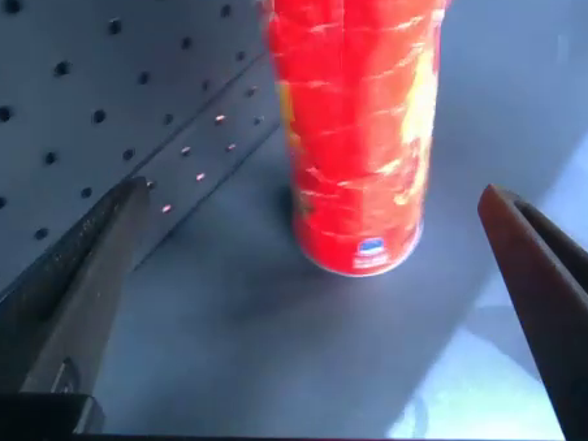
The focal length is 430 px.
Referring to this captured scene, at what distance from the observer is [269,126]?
260 mm

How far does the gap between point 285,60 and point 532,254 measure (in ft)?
0.30

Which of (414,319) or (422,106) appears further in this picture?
(414,319)

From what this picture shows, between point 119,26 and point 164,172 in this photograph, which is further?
point 164,172

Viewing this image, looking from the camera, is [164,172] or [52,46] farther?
[164,172]

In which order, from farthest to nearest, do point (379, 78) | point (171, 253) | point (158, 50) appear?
1. point (171, 253)
2. point (158, 50)
3. point (379, 78)

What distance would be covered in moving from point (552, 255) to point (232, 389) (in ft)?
0.50

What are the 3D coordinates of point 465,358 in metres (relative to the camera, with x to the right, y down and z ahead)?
(0.080, 0.065, 0.201)

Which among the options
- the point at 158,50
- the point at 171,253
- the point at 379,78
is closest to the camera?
the point at 379,78

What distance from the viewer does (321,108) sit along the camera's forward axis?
0.475 feet

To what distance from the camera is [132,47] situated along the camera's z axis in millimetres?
163

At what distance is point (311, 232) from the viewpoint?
8.13 inches

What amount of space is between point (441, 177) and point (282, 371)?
0.466 feet

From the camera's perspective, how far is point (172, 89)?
7.45 inches

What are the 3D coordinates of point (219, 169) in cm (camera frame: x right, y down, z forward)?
(-4.3, -2.9, 24.3)

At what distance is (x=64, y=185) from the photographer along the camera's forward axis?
17.1cm

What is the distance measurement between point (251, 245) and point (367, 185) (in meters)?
0.09

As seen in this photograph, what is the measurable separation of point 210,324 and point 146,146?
0.09 metres

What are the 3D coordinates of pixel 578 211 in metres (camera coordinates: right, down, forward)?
(0.155, -0.005, 0.235)

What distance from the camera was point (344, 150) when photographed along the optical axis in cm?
15.6

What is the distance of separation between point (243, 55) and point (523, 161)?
0.565ft

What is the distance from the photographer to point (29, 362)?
69mm

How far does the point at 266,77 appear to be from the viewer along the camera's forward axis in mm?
234
